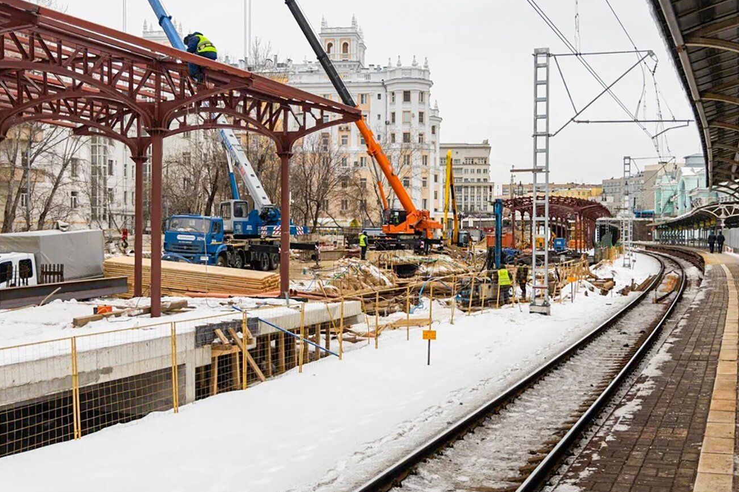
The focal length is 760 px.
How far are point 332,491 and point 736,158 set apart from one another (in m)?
26.6

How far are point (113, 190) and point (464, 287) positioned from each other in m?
55.8

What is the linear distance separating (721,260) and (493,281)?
3328 centimetres

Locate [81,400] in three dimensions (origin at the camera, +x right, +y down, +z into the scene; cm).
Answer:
(-444, 238, 1182)

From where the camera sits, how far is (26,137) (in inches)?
1882

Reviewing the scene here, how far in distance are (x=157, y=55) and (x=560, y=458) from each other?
11881 mm

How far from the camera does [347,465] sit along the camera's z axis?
30.2ft

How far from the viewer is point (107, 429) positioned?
10663 millimetres

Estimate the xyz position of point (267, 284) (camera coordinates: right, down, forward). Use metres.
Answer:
(-2.95, 1.12, 22.12)

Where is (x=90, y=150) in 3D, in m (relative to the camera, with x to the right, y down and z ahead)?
(-21.99, -7.52, 59.89)

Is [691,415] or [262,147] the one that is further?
[262,147]

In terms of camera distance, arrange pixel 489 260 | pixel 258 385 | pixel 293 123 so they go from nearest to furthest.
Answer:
pixel 258 385 → pixel 489 260 → pixel 293 123

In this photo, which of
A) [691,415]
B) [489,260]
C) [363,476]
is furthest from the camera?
[489,260]

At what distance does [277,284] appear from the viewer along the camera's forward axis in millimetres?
22638

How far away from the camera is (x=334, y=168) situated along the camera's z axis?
66381 millimetres

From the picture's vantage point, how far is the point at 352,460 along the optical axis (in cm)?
940

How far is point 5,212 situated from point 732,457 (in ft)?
117

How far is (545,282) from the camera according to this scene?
23770 millimetres

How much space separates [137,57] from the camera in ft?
50.3

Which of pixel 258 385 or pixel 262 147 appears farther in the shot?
pixel 262 147

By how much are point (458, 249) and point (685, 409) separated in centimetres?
3794

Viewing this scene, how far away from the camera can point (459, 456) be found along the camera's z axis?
9453 millimetres
